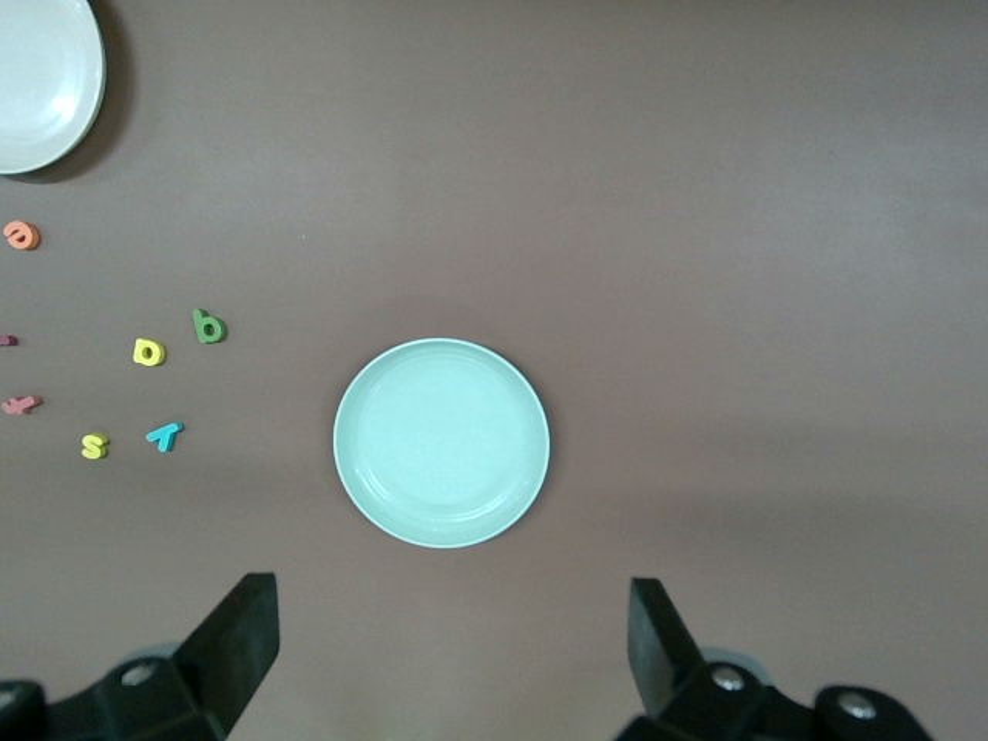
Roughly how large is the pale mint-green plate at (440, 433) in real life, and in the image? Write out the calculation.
True size ~ 19.9 cm
Edge pixels: (334, 443), (548, 443)
Size in pixels = 548 - 334 = 214 px
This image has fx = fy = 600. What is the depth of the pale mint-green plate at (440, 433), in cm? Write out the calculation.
Distance from the camera = focal length * true size / size in pixels = 600 * 19.9 / 214 = 55.8 cm
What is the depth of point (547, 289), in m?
0.54
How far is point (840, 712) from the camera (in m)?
0.09
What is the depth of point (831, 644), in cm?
58.4
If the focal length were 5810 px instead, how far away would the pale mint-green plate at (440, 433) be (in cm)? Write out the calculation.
Distance from the camera = focal length * true size / size in pixels = 5810 * 19.9 / 214 = 540.3 cm
